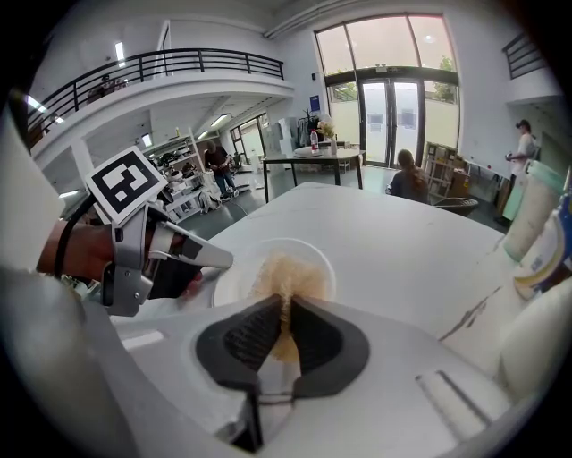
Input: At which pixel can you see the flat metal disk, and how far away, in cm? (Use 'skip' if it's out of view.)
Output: skip
